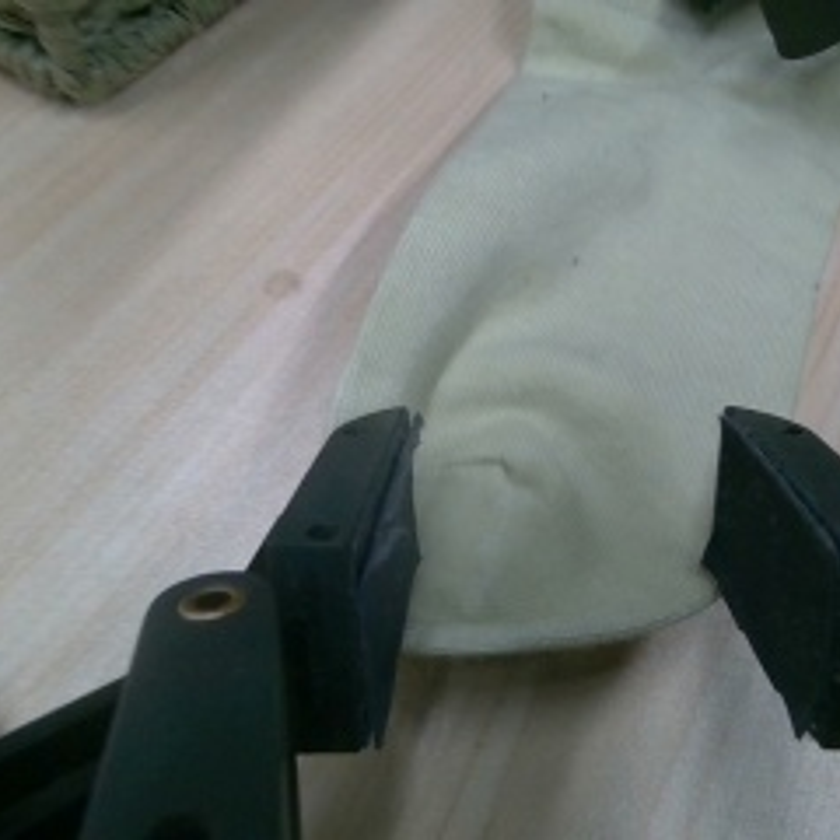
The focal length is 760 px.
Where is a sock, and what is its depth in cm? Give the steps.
Pixel: (593, 306)
Edge pixels: (407, 236), (792, 397)
Size in pixels = √((792 - 407)² + (397 - 236)²) = 417 px
Actual size ≈ 7.2 cm
Distance = focal length × actual size / size in pixels = 760 × 7.2 / 417 = 13.1 cm
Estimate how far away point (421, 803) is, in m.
0.10
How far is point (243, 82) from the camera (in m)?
0.15
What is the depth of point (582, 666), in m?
0.10
